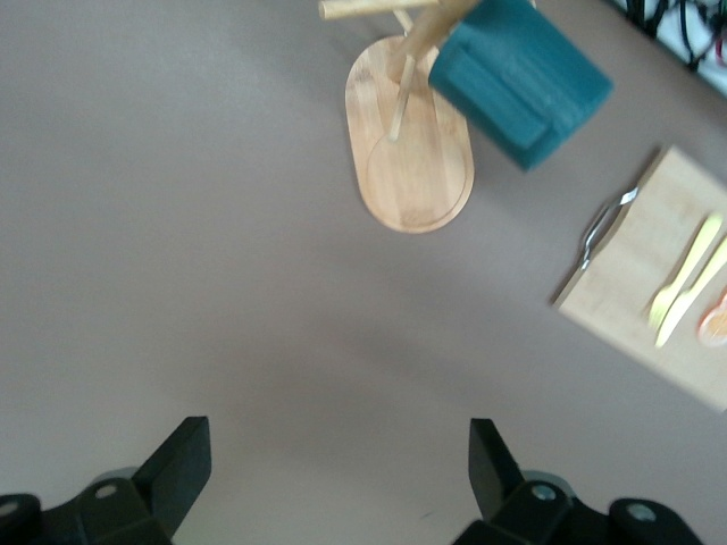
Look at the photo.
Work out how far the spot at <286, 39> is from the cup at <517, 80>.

Approx. 30.6 centimeters

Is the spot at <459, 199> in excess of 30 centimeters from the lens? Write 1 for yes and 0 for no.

1

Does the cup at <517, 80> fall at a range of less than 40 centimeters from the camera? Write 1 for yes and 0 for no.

1

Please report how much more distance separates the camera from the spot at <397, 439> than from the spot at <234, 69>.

Approx. 13.7 centimeters

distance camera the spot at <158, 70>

Approx. 46.8 centimeters

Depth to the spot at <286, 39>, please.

Approx. 47.4 centimeters

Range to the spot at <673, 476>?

Approx. 68.5 centimeters

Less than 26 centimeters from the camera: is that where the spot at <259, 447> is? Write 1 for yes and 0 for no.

0

